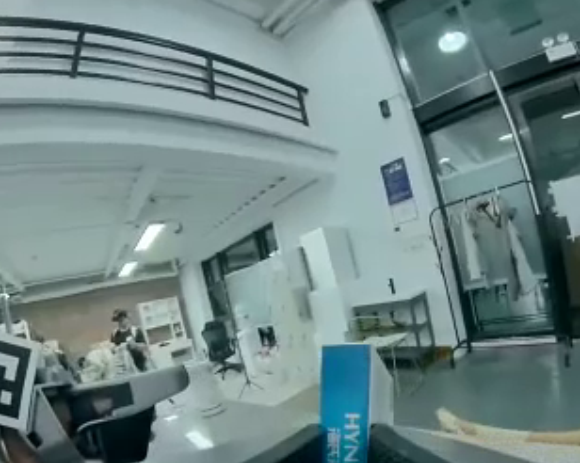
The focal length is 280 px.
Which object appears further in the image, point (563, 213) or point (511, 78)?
point (511, 78)

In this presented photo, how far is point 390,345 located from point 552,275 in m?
1.577

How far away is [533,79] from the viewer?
6.194ft

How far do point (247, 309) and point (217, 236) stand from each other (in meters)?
1.394

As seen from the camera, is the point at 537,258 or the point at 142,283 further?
the point at 142,283

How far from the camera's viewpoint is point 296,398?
2.832 meters

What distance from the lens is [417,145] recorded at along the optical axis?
8.533ft

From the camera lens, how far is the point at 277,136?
2.846 metres

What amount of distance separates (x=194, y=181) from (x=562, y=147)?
3719 millimetres

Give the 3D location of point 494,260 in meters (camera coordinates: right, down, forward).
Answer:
(1.816, 0.198, 2.154)

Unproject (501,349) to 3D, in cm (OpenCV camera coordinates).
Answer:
(192.2, 102.3, 200.2)

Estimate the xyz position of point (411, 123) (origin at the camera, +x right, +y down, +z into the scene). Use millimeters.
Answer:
(1154, -1119, 2674)

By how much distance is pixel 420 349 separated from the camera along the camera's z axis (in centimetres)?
218.8

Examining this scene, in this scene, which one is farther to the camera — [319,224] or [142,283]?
[142,283]

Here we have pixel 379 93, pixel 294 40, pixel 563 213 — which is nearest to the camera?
pixel 563 213

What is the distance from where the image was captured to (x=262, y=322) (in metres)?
4.689

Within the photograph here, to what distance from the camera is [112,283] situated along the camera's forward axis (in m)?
5.002

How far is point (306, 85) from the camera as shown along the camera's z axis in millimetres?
3640

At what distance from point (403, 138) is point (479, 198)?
0.957 metres

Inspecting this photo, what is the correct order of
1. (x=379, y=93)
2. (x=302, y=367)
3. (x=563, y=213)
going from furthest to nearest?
(x=302, y=367) > (x=379, y=93) > (x=563, y=213)

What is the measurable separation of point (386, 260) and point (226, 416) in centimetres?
237.7

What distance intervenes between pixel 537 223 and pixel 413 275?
4.096 ft

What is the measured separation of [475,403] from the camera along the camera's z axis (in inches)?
54.03
